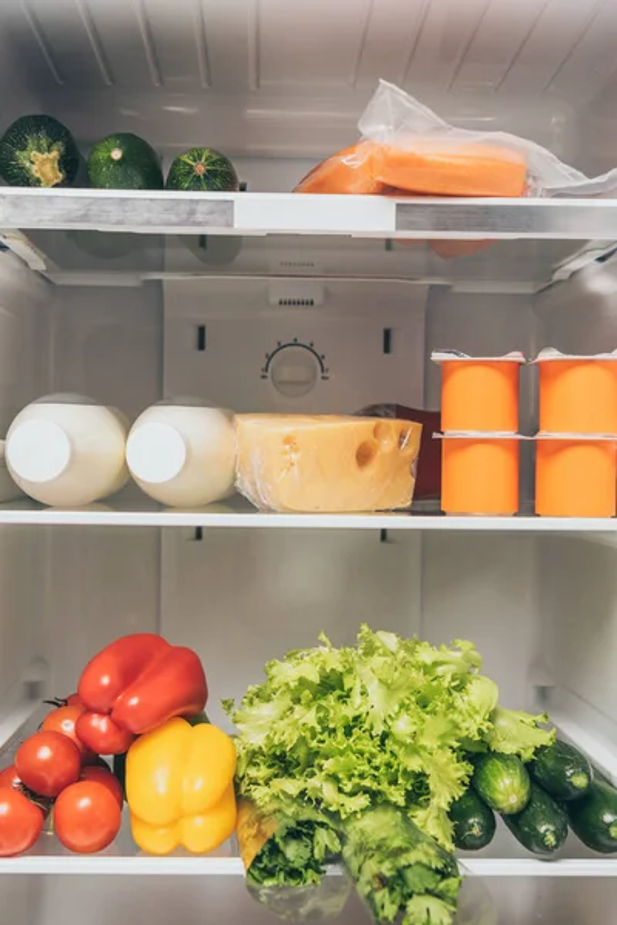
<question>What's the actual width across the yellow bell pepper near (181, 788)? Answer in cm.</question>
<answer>about 7.9 centimeters</answer>
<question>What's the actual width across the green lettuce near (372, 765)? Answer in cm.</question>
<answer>about 21.4 centimeters</answer>
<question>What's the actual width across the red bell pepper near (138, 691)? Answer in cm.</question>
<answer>about 7.1 centimeters</answer>
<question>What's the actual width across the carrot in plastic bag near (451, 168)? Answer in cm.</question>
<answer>about 4.1 centimeters</answer>
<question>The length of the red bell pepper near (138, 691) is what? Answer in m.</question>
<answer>about 0.108 meters</answer>
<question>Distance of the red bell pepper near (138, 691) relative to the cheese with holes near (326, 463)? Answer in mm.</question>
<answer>about 228 millimeters</answer>
